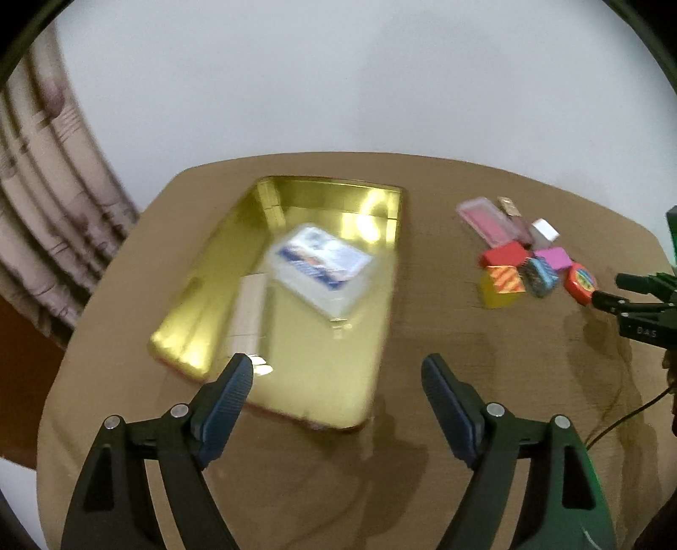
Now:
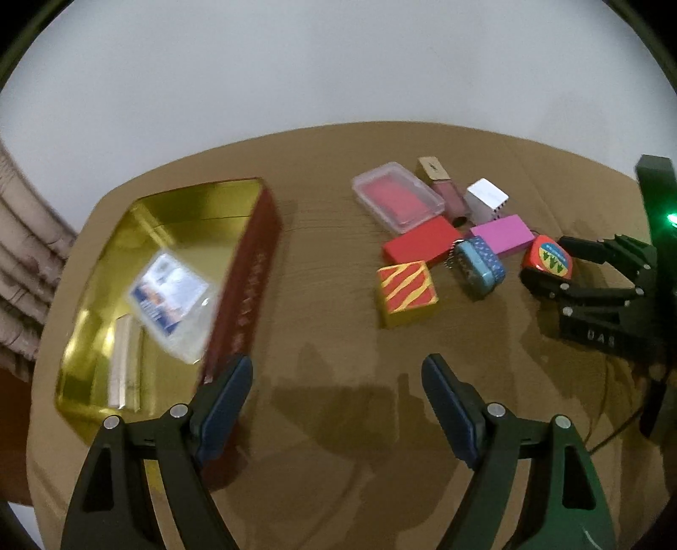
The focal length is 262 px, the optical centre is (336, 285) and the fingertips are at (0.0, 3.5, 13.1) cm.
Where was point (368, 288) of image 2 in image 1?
[472, 281]
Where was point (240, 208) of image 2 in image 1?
[384, 207]
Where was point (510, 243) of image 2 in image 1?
[559, 265]
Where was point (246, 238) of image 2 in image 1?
[401, 230]
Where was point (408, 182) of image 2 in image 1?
[493, 213]
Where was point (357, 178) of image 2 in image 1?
[460, 204]
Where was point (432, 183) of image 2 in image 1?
[509, 217]
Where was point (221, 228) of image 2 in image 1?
[348, 219]
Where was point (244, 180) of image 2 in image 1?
[388, 186]
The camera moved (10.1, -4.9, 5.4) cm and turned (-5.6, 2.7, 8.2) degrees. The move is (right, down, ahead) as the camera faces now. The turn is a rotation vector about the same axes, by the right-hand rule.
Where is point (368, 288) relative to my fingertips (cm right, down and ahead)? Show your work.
Match in image 1: (472, 281)
Lens distortion: too large to triangulate
Estimated depth: about 19.5 cm
Right of the camera = (x - centre x) * depth / focal length = (368 - 336) * 19.5 / 262 = 2.4 cm
Down from the camera = (y - centre y) * depth / focal length = (288 - 285) * 19.5 / 262 = 0.2 cm
From the fingertips = (right, down, depth) - fingertips = (2.4, 0.2, 19.5) - (0.0, 3.5, 13.1) = (2.4, -3.3, 6.4) cm
Would the fingertips close on that exact spot? no
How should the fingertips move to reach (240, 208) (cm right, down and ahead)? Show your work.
Match in image 1: (384, 207)
Lens distortion: too large to triangulate
Estimated depth: about 21.7 cm
Right of the camera: about -8.7 cm
Down from the camera: about -6.9 cm
From the fingertips = (right, down, depth) - fingertips = (-8.7, -6.9, 21.7) - (0.0, 3.5, 13.1) = (-8.7, -10.4, 8.6) cm
Would the fingertips close on that exact spot? no
